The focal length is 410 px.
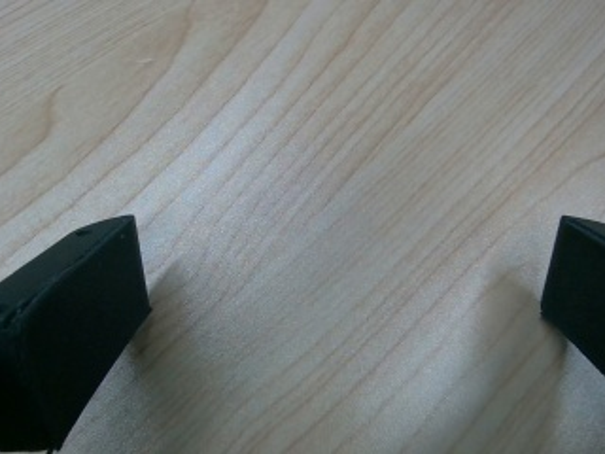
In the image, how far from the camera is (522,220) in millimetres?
104

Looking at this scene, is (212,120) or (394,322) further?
(212,120)

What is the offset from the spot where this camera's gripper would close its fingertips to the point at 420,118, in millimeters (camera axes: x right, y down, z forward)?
(22, -39, 4)

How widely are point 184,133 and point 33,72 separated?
5.5 cm

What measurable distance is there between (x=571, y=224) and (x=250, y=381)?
0.238ft

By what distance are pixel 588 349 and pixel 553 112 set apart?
0.074 m

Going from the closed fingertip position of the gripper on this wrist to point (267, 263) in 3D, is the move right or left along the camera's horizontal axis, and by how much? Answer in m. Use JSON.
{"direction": "left", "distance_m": 0.020}

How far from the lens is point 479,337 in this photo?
92 millimetres

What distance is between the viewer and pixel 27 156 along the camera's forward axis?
115 millimetres

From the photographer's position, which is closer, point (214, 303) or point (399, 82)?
point (214, 303)

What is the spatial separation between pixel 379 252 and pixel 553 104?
0.234ft

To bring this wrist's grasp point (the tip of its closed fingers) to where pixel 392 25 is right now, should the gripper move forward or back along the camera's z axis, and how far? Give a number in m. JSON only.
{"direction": "forward", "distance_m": 0.019}

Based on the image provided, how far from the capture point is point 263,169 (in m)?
0.112

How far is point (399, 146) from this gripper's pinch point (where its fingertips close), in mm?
34

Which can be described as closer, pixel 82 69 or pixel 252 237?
pixel 252 237

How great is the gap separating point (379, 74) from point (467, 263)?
0.063 metres

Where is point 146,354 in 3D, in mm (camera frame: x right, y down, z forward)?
(-35, 29, 93)

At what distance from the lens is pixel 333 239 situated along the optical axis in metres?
0.103

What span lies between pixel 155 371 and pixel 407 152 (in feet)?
0.275

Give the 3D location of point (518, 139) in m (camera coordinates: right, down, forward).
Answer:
(0.061, -0.025, 0.114)

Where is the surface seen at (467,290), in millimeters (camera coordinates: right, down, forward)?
(40, 15, 97)

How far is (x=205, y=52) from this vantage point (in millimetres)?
129

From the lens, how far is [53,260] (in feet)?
0.226

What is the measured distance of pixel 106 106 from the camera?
12.1cm

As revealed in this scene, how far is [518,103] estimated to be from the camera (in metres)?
0.119
